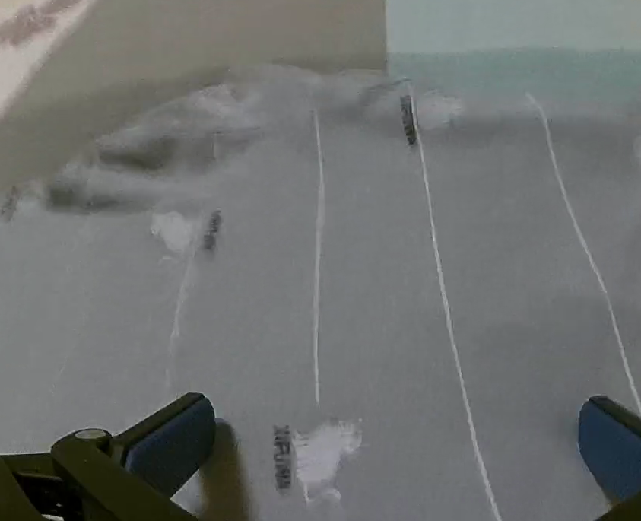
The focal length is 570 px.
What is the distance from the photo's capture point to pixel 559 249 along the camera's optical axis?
168 millimetres

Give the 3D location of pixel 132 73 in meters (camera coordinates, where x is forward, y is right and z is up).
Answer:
(0.294, -0.107, 0.103)

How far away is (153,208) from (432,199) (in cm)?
10.4

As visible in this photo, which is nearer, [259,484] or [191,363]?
[259,484]

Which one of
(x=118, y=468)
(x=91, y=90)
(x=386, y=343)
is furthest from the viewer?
(x=91, y=90)

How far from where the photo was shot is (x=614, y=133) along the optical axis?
187 mm

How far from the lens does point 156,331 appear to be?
0.575 feet

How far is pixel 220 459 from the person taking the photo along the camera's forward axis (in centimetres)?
14.6

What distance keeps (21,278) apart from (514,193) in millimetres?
186

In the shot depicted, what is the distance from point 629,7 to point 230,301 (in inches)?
11.54

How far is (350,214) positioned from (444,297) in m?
0.046

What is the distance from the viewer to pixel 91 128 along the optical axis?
0.865 ft

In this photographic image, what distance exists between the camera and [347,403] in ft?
0.495

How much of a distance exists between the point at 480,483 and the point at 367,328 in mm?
56

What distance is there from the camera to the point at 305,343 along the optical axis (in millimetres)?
165

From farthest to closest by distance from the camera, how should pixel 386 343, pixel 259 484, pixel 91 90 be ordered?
pixel 91 90
pixel 386 343
pixel 259 484

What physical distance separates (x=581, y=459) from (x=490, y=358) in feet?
0.125

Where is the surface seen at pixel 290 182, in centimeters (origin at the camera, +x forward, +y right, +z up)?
(20.7, -1.1, 2.9)

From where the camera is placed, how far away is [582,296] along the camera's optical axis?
0.156 metres

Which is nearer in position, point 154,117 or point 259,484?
point 259,484

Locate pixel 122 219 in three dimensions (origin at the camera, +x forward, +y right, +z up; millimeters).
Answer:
(209, -77, 16)

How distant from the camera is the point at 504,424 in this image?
0.138 m

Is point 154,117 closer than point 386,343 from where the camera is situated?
No
